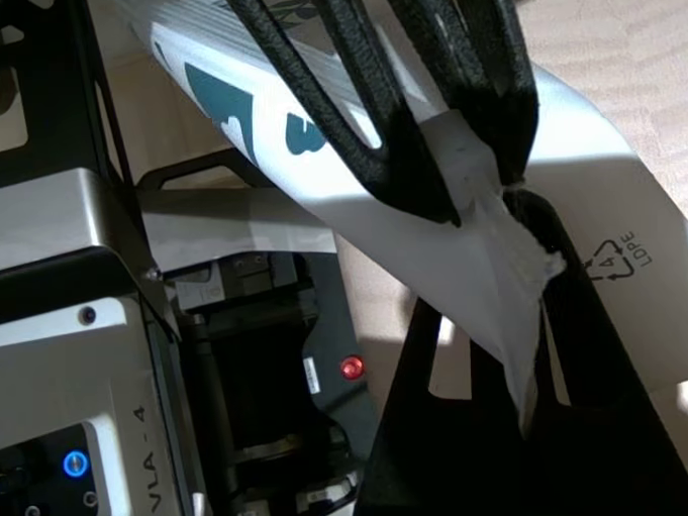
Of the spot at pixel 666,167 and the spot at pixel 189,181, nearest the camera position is the spot at pixel 666,167.
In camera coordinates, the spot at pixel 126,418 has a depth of 39.8 cm.
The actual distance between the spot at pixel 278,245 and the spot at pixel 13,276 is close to 37.9 cm.
